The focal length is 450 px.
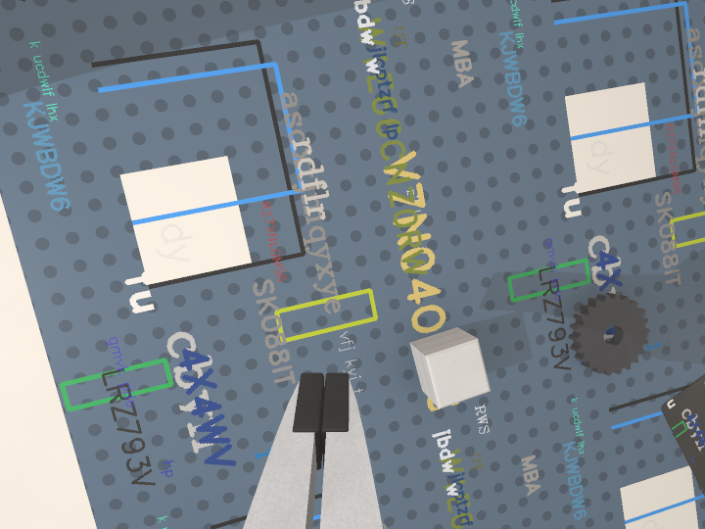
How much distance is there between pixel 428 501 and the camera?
10.26 inches

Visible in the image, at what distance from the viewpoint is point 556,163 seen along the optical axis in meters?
0.257

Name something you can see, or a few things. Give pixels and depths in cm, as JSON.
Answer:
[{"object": "block", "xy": [450, 366], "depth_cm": 22.5}, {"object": "gear", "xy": [596, 326], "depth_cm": 26.2}]

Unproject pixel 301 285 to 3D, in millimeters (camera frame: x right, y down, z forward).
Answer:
(-27, 11, 238)

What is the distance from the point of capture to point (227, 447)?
0.238 m

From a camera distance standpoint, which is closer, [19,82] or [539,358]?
[19,82]

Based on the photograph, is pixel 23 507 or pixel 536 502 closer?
pixel 23 507

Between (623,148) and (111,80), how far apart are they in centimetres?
28.0

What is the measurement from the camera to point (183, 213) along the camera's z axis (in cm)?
22.5

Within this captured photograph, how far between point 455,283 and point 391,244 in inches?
1.72

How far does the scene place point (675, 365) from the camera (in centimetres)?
28.2

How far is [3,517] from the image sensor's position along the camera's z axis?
0.731 feet

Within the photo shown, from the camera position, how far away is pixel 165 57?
0.218 meters

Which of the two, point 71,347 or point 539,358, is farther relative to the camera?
point 539,358

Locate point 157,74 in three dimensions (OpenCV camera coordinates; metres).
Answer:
(-0.095, -0.092, 0.218)

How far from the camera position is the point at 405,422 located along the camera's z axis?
254 mm

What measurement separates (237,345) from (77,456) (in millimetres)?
96

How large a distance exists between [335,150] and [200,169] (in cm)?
6.9
